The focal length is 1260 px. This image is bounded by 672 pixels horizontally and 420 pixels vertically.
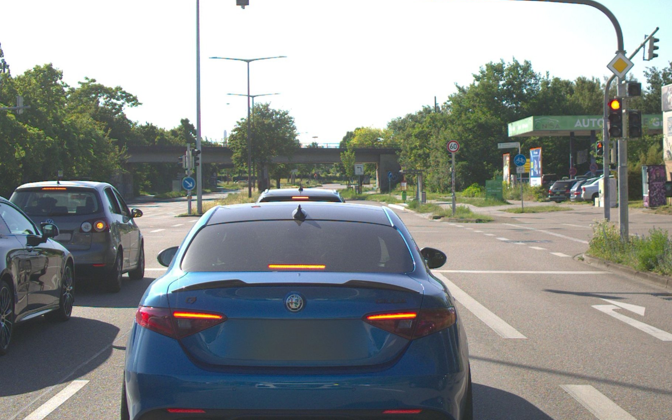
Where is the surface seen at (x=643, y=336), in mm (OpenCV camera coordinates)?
(3233, 1320, 13263)

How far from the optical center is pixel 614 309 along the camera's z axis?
16122mm

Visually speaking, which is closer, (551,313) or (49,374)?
(49,374)

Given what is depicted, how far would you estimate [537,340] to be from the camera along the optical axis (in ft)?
41.8

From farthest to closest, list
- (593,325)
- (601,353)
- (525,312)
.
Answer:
(525,312)
(593,325)
(601,353)

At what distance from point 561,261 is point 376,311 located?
19.8m

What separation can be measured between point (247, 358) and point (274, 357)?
0.44 ft

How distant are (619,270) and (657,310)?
7.17m

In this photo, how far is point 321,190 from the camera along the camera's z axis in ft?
58.6

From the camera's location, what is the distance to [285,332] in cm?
615

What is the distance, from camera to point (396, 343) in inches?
242

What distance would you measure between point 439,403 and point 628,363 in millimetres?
5518

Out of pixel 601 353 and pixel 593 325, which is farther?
pixel 593 325

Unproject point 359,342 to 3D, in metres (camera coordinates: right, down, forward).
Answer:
(0.11, 0.64, 6.11)

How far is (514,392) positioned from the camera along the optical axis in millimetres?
9511

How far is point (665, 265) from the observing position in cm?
2065

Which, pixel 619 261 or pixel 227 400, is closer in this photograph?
pixel 227 400

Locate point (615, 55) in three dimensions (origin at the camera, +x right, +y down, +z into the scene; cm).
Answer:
(579, -318, 2619)

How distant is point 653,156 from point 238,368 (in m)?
62.6

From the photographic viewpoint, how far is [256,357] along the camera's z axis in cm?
613

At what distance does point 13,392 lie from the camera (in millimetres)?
9204

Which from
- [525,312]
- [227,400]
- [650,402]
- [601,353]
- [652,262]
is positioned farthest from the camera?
[652,262]

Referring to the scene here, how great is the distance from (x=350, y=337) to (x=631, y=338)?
7.53 m
